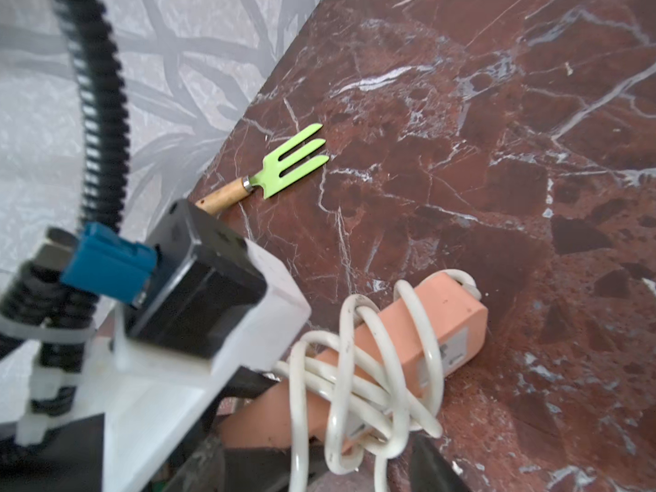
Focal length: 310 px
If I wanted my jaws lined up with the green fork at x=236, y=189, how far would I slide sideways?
9.9 centimeters left to line up with the green fork at x=236, y=189.

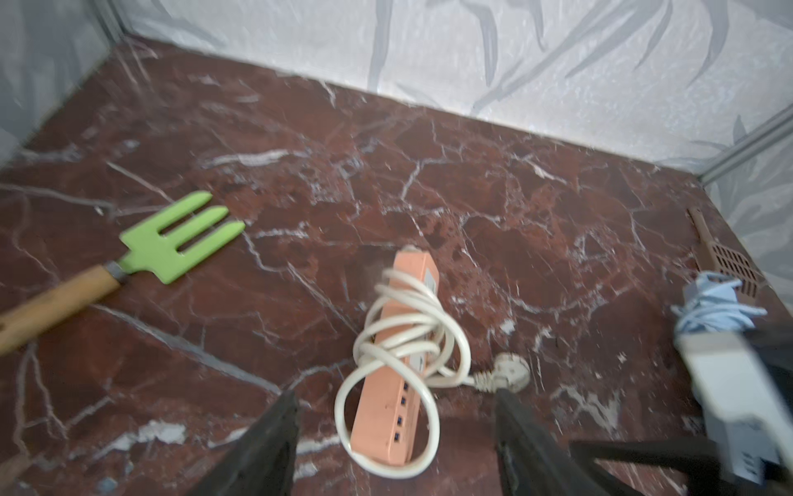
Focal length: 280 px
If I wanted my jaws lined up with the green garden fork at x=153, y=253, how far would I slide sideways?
23.2 centimeters left to line up with the green garden fork at x=153, y=253.

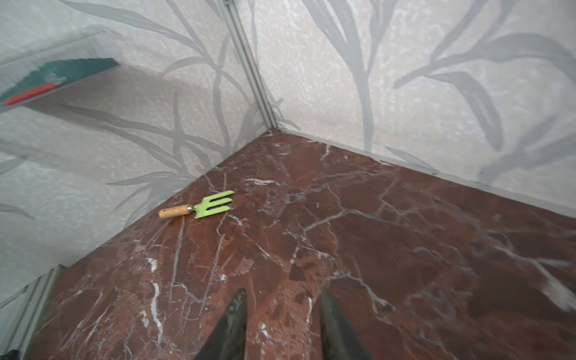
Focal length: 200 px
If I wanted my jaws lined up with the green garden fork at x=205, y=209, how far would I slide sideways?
18.8 centimeters left to line up with the green garden fork at x=205, y=209.

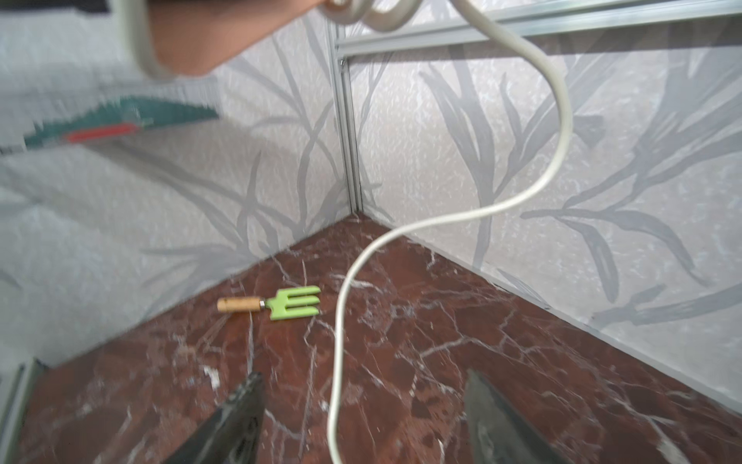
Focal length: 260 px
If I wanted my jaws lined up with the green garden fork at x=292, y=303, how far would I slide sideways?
13.9 centimeters left to line up with the green garden fork at x=292, y=303.

